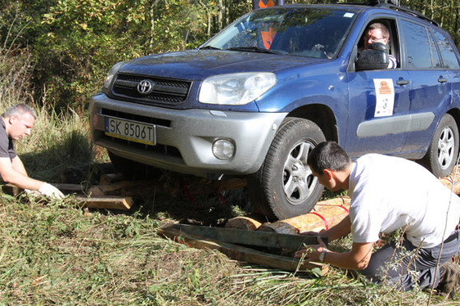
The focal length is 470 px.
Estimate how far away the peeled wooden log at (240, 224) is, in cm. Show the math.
Endpoints: (226, 221), (261, 225)
True size ~ 26.3 cm
Size in pixels = sqrt((261 - 226)**2 + (225 - 221)**2) = 35 px
Depth = focal length * true size / size in pixels = 470 * 26.3 / 35 = 353.2 cm
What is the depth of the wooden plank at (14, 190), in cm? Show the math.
Endpoints: (1, 185), (23, 193)
True size ~ 20.2 cm
Size in pixels = sqrt((23 - 1)**2 + (193 - 185)**2) = 23 px
Depth = focal length * true size / size in pixels = 470 * 20.2 / 23 = 412.8 cm
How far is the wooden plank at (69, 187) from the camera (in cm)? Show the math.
Endpoints: (52, 185), (83, 186)
True size ~ 27.9 cm
Size in pixels = sqrt((83 - 52)**2 + (186 - 185)**2) = 31 px
Depth = focal length * true size / size in pixels = 470 * 27.9 / 31 = 423.0 cm
